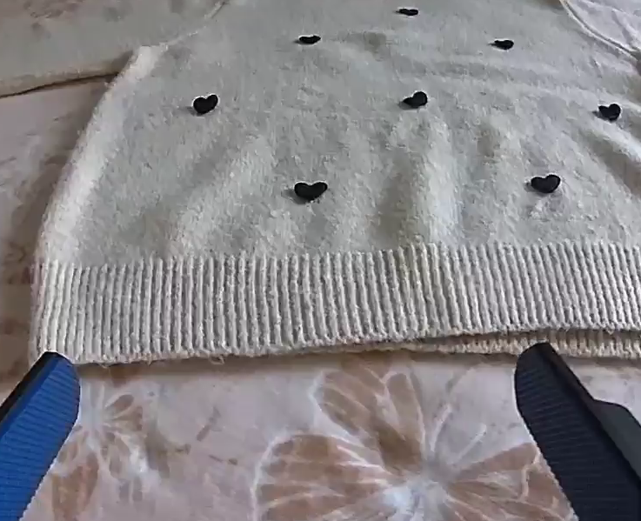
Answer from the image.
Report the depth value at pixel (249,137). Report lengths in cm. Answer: 34.2 cm
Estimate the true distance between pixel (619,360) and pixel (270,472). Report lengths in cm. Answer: 17.4 cm
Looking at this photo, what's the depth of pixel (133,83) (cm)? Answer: 39.0 cm
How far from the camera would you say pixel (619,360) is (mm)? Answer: 234 mm
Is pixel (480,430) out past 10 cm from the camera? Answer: yes
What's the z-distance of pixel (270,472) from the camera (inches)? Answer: 8.4 in
